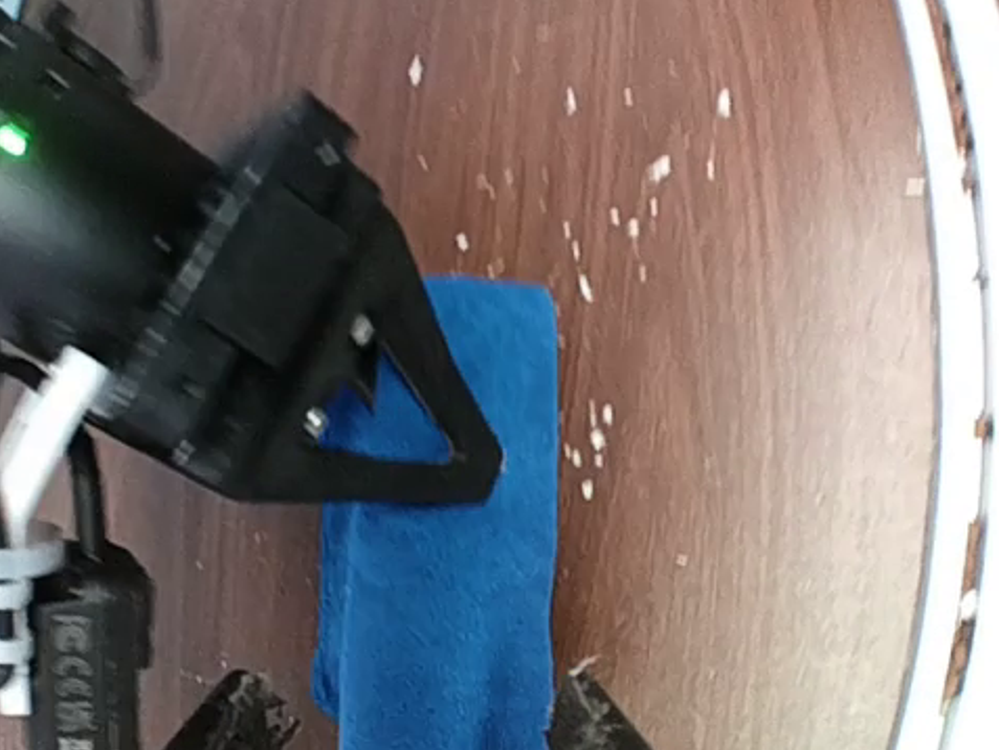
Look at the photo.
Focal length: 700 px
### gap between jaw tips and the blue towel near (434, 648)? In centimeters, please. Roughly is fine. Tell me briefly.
8 centimetres, roughly.

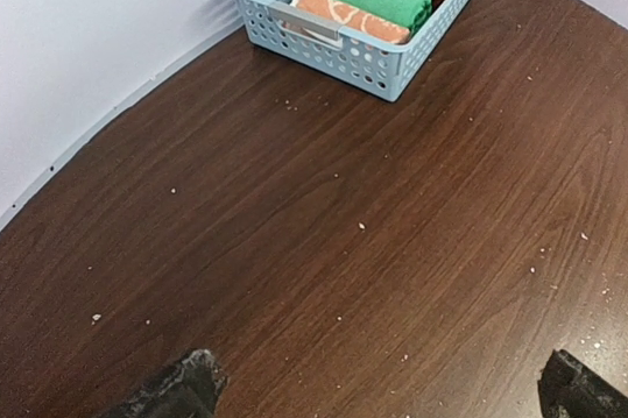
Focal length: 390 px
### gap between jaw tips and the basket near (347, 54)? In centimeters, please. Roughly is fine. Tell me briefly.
31 centimetres, roughly.

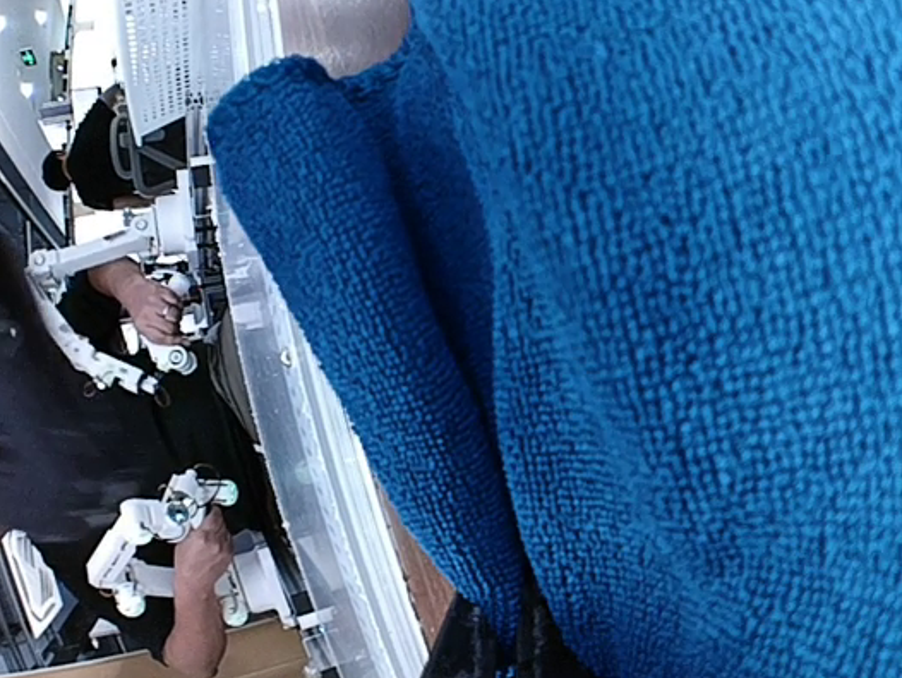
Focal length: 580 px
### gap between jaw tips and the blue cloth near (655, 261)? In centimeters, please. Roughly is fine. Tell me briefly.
7 centimetres, roughly.

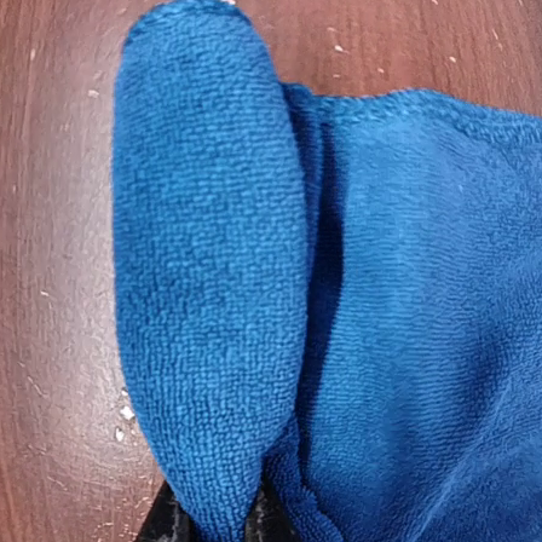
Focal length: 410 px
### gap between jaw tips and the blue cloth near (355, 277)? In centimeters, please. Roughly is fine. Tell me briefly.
6 centimetres, roughly.

